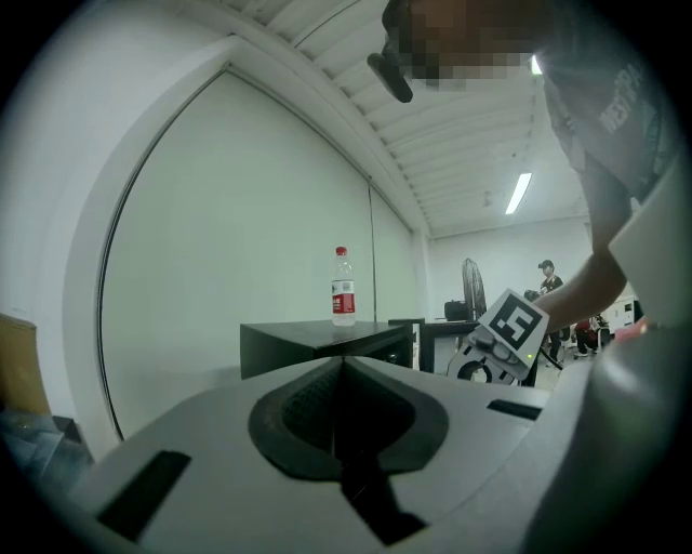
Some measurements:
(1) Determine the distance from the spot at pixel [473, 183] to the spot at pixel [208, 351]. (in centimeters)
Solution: 342.5
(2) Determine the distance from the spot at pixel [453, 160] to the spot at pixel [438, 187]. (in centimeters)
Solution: 58.6
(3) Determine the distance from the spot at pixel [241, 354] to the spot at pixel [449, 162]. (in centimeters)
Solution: 276.4
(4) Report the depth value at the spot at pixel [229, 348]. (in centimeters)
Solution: 55.4
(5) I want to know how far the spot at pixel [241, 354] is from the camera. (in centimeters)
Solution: 38.7
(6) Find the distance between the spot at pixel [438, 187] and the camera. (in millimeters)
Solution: 2231
